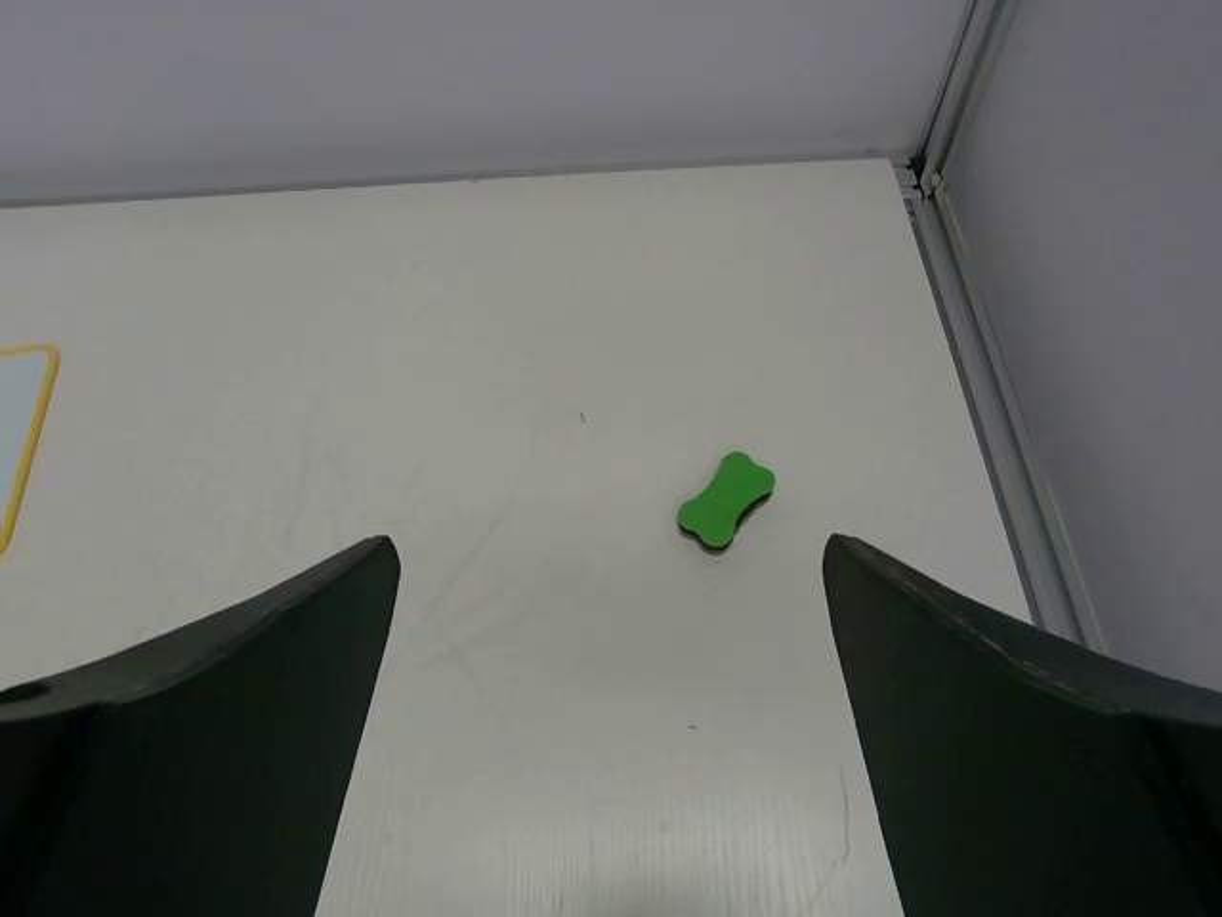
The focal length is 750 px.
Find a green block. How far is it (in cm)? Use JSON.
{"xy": [711, 516], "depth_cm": 50.3}
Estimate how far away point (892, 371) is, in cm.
57.5
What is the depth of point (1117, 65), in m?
0.466
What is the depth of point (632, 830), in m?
0.421
